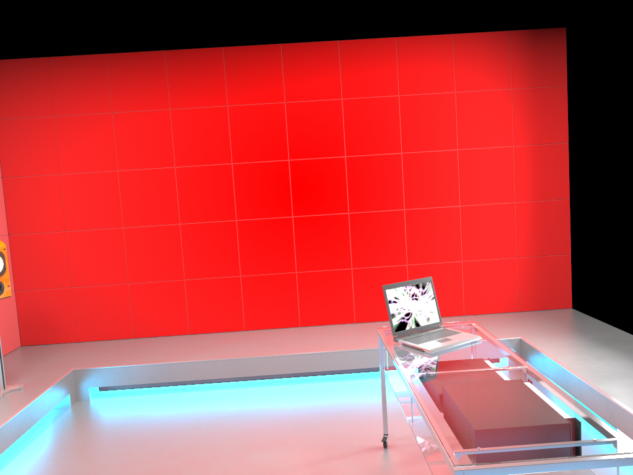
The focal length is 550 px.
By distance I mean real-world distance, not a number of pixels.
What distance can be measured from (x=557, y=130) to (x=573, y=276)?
1316 mm

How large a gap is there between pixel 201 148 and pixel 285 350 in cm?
190

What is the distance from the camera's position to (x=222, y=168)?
4.81 metres

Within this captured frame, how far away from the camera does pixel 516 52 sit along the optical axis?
4797 millimetres

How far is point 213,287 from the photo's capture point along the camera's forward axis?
4.90 meters

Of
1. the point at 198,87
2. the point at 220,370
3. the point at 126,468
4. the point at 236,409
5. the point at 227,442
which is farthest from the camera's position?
the point at 198,87

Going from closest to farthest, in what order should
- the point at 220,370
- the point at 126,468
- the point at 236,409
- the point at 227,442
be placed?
the point at 126,468, the point at 227,442, the point at 236,409, the point at 220,370

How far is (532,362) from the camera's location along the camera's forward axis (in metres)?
4.00

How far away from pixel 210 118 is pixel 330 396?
8.36 feet

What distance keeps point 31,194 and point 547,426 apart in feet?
14.9

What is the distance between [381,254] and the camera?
16.1 ft

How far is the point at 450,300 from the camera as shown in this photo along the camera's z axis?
498 cm

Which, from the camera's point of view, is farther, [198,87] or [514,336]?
[198,87]

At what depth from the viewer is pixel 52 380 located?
3.90 metres

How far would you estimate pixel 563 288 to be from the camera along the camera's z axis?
499 centimetres

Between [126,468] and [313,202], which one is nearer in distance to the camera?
[126,468]

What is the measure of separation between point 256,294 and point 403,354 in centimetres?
253

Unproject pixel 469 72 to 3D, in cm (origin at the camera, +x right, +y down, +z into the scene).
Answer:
(134, -144, 480)

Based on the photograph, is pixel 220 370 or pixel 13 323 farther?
pixel 13 323

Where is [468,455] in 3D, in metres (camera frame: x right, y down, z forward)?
(0.44, 0.63, 1.59)

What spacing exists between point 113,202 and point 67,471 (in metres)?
2.41

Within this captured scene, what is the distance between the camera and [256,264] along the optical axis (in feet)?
16.1

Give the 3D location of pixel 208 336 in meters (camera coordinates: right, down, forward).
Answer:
(-0.95, 0.87, 4.85)
